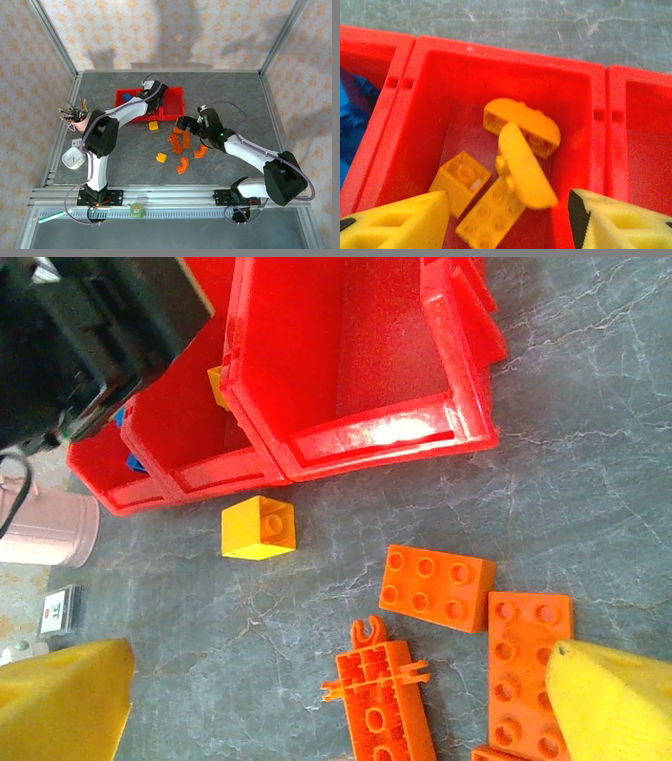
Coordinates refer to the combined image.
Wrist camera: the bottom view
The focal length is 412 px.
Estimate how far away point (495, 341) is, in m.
0.185
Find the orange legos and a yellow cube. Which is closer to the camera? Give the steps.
Orange legos: pixel (436, 588), depth ≈ 18.4 cm
Yellow cube: pixel (258, 528), depth ≈ 25.2 cm
Depths: 18.4 < 25.2
Closer to the camera: orange legos
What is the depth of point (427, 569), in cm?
18.8
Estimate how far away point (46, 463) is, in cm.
63.3
